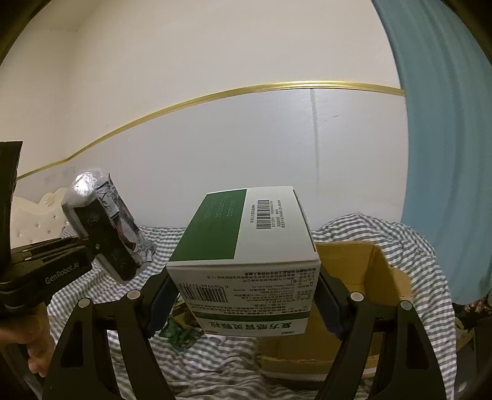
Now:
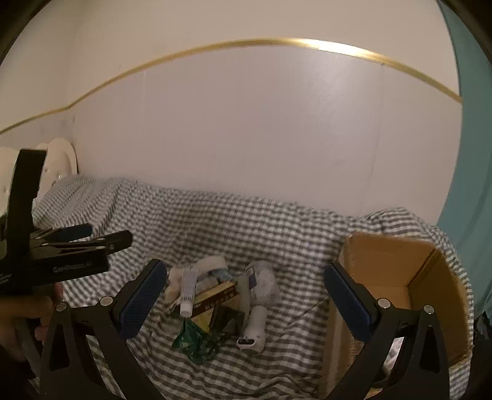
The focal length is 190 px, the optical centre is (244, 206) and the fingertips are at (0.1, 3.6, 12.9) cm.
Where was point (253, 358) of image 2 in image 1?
[219, 346]
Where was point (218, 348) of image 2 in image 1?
[195, 340]
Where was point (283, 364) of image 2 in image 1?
[240, 349]
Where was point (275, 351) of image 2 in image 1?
[235, 340]
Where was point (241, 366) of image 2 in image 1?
[209, 351]
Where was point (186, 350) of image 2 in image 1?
[170, 339]
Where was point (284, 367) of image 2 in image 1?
[240, 351]
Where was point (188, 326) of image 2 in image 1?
[171, 322]
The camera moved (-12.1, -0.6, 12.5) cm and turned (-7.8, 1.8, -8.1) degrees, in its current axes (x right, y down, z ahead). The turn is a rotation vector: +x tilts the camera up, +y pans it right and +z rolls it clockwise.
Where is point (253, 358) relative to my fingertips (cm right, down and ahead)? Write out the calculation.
Match in image 1: (219, 346)
Lens distortion: too large to triangulate
Depth by eye: about 24.2 cm
Right of the camera: about 1.4 cm
Down from the camera: about 25.6 cm
Offset = (right, down, depth) - fingertips = (1.4, 25.6, 24.2) - (0.1, 3.6, 12.9) = (1.3, 22.0, 11.3) cm
Is that point where the fingertips would close? no
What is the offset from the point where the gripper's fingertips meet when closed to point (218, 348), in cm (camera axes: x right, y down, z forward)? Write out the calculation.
Match in image 1: (195, 340)
Lens distortion: noticeable, but triangulation still works here
Corrected for the turn = (195, 340) rotated by (7.8, -1.8, 8.1) degrees = (177, 298)
Parallax in y = 298 - 348 = -50 px
Pixels from centre = 298 - 206 = 92 px
Depth = (focal length * move down - pixels from centre * move ahead) / parallax = (190 * (-0.6) - 92 * 12.5) / (-50) = (-114 - 1150) / (-50) = -1264 / (-50) = 25.3 cm
Right of the camera: about -4.4 cm
Down from the camera: about 24.0 cm
Offset = (right, down, depth) - fingertips = (-4.4, 24.0, 25.3) - (0.1, 3.6, 12.9) = (-4.5, 20.4, 12.4) cm
Is that point where the fingertips would close? no
